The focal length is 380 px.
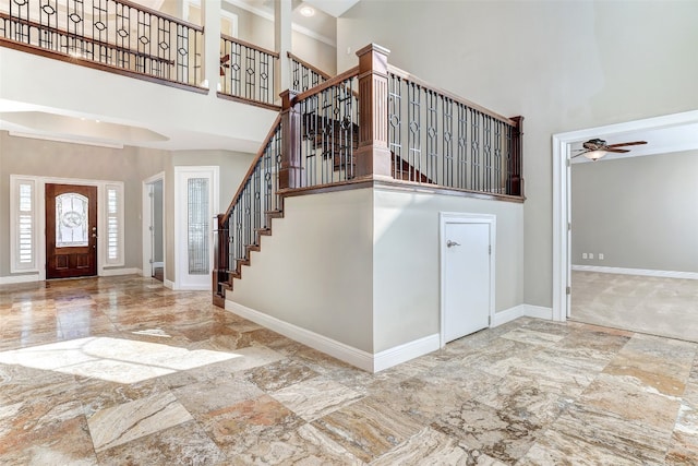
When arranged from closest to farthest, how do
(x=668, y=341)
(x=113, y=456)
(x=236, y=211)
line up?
(x=113, y=456), (x=668, y=341), (x=236, y=211)

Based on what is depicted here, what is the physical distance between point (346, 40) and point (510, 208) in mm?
4457

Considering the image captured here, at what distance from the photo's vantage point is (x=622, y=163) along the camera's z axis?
845cm

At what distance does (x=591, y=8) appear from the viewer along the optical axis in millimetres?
3928

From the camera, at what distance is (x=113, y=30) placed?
754 cm

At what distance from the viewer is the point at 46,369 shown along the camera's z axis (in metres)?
2.86

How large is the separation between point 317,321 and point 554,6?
428 cm

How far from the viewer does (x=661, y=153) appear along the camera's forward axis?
793cm

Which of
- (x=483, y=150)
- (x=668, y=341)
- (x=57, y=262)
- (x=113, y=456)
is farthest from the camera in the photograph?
(x=57, y=262)

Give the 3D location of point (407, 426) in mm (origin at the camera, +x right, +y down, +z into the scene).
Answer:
(316, 1046, 2035)

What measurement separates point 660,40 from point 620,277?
5.72 metres

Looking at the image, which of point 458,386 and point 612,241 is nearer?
point 458,386

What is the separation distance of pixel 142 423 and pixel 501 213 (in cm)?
374

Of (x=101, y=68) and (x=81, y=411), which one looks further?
(x=101, y=68)

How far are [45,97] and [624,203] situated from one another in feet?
34.2

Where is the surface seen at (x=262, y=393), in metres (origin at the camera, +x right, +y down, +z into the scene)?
(-0.56, 1.04, 2.43)

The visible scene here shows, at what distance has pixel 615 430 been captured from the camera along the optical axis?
6.53ft

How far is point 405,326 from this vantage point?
9.82ft

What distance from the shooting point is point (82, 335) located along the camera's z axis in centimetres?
375

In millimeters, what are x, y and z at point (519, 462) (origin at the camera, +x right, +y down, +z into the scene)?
(786, 1054, 1729)

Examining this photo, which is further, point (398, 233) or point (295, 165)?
point (295, 165)

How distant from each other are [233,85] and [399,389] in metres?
6.32

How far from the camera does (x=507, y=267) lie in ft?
14.0
